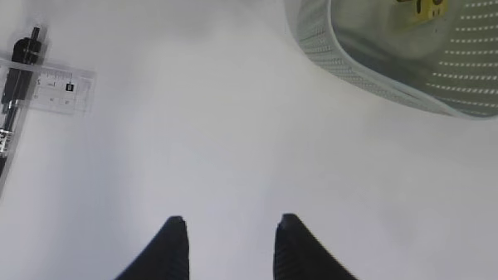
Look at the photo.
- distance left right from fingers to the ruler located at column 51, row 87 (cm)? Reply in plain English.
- In the left-right direction, the ruler located at column 51, row 87 is displaced from the claw by 12.1 cm to the left.
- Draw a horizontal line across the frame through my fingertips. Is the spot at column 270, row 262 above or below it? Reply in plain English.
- The spot at column 270, row 262 appears below the fingertips in the frame.
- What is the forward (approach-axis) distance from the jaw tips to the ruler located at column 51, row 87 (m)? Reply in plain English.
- The forward offset of the ruler located at column 51, row 87 from the gripper's fingertips along the gripper's pointing direction is 0.180 m.
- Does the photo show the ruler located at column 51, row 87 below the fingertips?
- No.
